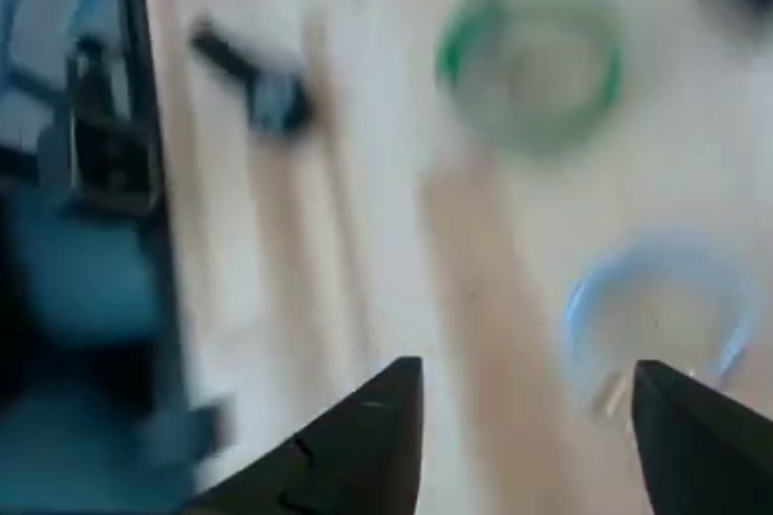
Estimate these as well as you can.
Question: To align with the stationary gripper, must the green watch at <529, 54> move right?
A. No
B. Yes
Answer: A

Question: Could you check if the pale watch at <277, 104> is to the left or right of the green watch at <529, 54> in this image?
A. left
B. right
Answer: A

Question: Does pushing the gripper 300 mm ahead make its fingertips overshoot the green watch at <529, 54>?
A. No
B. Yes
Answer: B

